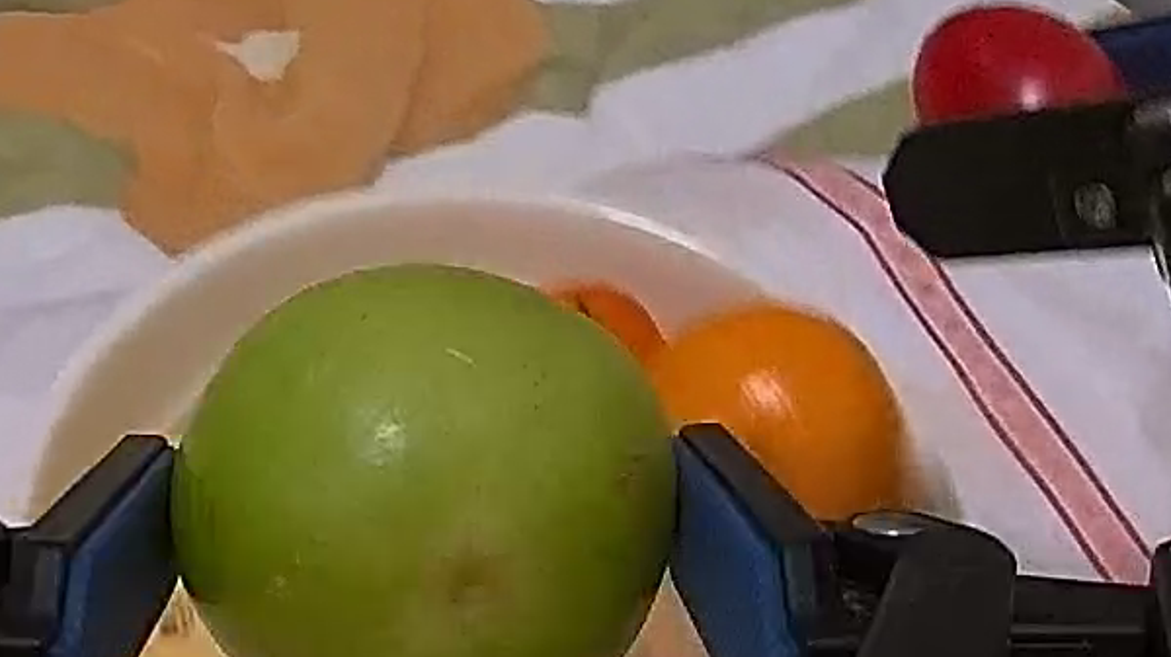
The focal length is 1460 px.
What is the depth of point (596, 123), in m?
0.695
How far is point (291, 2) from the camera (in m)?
0.732
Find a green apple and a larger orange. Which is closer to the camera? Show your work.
Green apple: at (426, 474), depth ≈ 12.5 cm
Larger orange: at (783, 379), depth ≈ 28.3 cm
Compare the depths: 12.5 < 28.3
Closer: green apple
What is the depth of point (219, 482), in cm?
13.3
